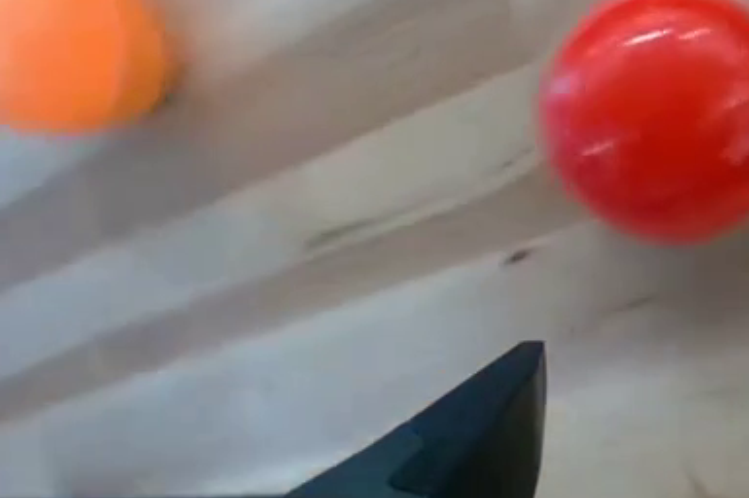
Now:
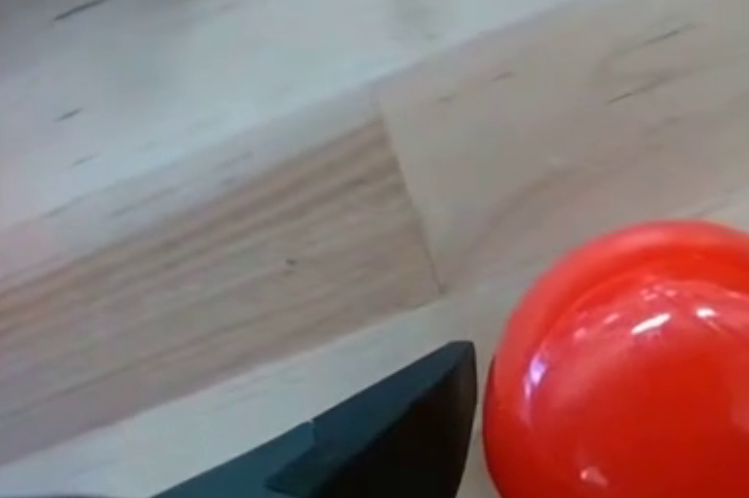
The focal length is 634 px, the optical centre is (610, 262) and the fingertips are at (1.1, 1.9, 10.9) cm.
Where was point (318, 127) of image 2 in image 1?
out of view
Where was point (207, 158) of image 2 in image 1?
out of view
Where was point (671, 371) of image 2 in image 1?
[649, 72]
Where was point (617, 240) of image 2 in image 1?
out of view
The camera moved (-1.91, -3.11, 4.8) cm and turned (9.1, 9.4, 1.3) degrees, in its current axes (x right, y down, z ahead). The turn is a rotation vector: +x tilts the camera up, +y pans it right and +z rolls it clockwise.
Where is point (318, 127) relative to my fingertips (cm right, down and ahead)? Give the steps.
In image 1: out of view, so can't triangulate
Depth by eye ≈ 12.1 cm
Right of the camera = (x - centre x) * depth / focal length = (318 - 610) * 12.1 / 634 = -5.6 cm
Down from the camera = (y - centre y) * depth / focal length = (127 - 262) * 12.1 / 634 = -2.6 cm
Offset = (right, down, depth) - fingertips = (-5.6, -2.6, 12.1) - (1.1, 1.9, 10.9) = (-6.7, -4.5, 1.2) cm
Is that point where the fingertips would close? no
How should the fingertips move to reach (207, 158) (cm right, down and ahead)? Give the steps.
In image 1: out of view, so can't triangulate
Depth by eye ≈ 12.3 cm
Right of the camera = (x - centre x) * depth / focal length = (207 - 610) * 12.3 / 634 = -7.8 cm
Down from the camera = (y - centre y) * depth / focal length = (158 - 262) * 12.3 / 634 = -2.0 cm
Offset = (right, down, depth) - fingertips = (-7.8, -2.0, 12.3) - (1.1, 1.9, 10.9) = (-8.9, -3.9, 1.4) cm
Is that point where the fingertips would close? no
